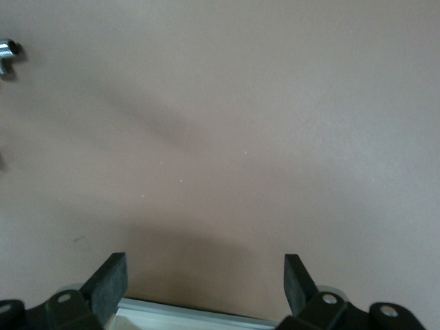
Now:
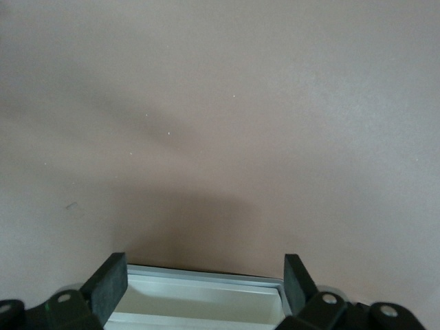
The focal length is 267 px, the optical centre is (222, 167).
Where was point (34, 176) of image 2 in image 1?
[47, 209]
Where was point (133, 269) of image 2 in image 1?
[131, 303]
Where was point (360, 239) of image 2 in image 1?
[356, 290]
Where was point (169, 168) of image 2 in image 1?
[178, 212]
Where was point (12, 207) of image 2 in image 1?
[21, 236]
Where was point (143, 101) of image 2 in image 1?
[159, 149]
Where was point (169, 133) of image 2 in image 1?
[181, 180]
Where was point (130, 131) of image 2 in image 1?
[145, 175]
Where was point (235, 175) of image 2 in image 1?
[241, 223]
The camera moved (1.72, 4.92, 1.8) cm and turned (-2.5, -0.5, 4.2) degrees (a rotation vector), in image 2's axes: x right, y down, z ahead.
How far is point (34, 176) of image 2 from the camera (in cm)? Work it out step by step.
Match in image 1: (47, 209)
Lens distortion: small
Without the rotation = (47, 209) rotated by (2.5, 0.5, -4.2) degrees = (55, 209)
Shift in y = 209 - 176 = 33 px
Pixels from centre = 209 - 167 = 42 px
Depth = (focal length * move down - pixels from centre * move ahead) / shift = (267 * 4.92 - 42 * 1.8) / 33 = (1313.64 - 75.6) / 33 = 1238.04 / 33 = 37.5 cm
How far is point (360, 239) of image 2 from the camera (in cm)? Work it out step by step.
Match in image 1: (356, 290)
Lens distortion: small
Without the rotation = (356, 290) rotated by (2.5, 0.5, -4.2) degrees = (365, 267)
Shift in y = 267 - 239 = 28 px
Pixels from centre = 267 - 167 = 100 px
Depth = (focal length * move down - pixels from centre * move ahead) / shift = (267 * 4.92 - 100 * 1.8) / 28 = (1313.64 - 180) / 28 = 1133.64 / 28 = 40.5 cm
